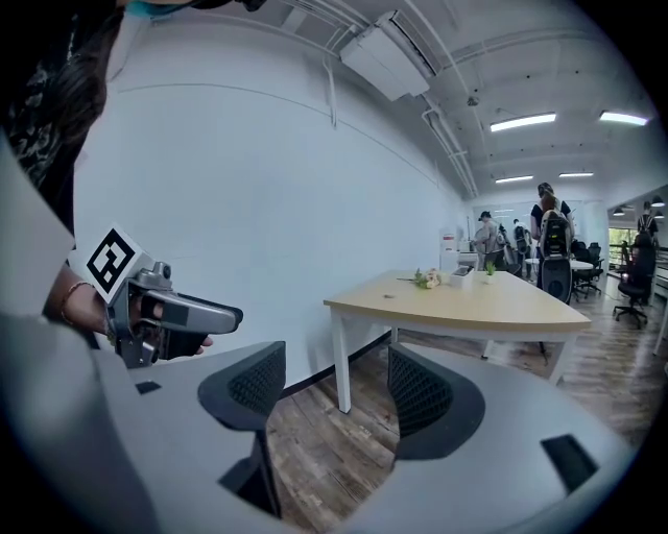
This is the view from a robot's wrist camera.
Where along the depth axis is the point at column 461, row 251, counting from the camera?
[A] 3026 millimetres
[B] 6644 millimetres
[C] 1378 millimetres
A
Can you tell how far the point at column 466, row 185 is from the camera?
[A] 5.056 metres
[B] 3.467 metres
B
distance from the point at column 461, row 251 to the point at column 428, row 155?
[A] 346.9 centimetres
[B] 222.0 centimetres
B
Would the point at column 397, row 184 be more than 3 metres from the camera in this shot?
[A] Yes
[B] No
B
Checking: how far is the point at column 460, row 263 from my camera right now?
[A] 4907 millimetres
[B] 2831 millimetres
B
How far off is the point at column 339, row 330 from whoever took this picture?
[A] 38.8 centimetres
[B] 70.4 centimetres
B
